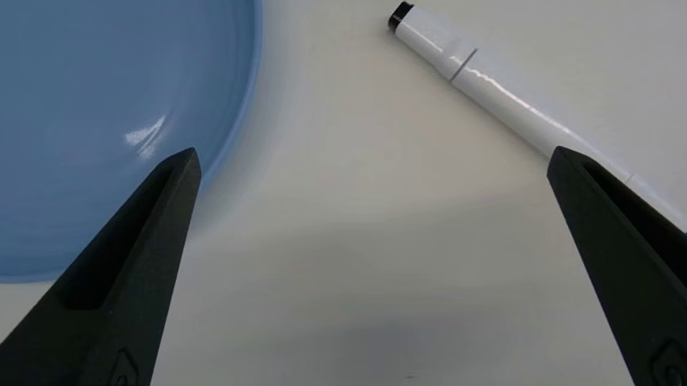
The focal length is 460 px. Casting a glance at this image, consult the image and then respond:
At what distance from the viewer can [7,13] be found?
0.207 metres

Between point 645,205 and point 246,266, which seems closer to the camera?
point 645,205

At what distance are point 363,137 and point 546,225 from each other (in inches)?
3.38

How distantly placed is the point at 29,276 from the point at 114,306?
5.66 inches

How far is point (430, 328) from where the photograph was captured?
0.194 m

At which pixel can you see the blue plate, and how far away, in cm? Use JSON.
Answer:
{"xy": [60, 84], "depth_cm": 20.5}

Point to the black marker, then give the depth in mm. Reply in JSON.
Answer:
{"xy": [525, 113], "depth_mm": 185}

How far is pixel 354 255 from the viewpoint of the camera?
0.649 feet

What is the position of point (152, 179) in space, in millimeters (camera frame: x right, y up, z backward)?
(-42, 3, -101)

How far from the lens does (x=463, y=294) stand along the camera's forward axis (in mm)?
194

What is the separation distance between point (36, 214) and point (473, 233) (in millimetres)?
188

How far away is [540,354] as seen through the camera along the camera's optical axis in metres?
0.191

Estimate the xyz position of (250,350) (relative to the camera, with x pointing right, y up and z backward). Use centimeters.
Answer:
(-4.0, -6.7, -19.8)

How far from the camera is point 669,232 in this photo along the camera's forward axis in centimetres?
8.5

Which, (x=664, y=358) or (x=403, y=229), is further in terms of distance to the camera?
(x=403, y=229)

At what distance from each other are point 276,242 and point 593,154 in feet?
0.444

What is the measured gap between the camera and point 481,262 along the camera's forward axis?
195 mm

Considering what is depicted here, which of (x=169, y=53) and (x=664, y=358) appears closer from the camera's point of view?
(x=664, y=358)

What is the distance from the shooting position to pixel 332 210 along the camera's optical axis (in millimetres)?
199
